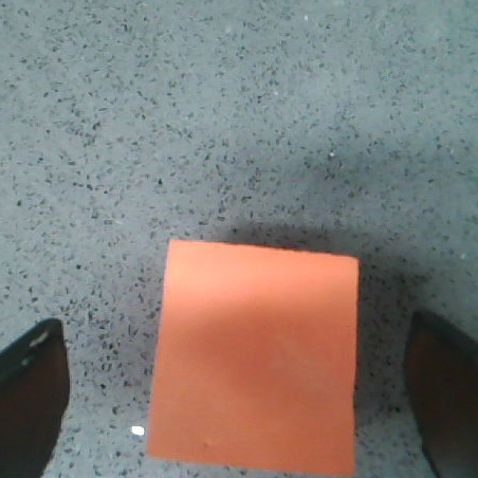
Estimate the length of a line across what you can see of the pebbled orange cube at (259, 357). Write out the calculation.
Actual size ~ 5.9 cm
Opposite edges: (157, 348), (355, 366)
Size in pixels = sqrt((355 - 157)**2 + (366 - 348)**2) = 199 px
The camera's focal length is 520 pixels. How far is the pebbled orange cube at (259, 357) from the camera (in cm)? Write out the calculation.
Depth = focal length * actual size / size in pixels = 520 * 5.9 / 199 = 15.4 cm
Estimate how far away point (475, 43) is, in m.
0.262
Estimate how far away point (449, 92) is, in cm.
25.3
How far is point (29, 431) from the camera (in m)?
0.092
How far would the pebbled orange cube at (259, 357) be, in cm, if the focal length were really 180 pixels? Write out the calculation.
Depth = focal length * actual size / size in pixels = 180 * 5.9 / 199 = 5.3 cm
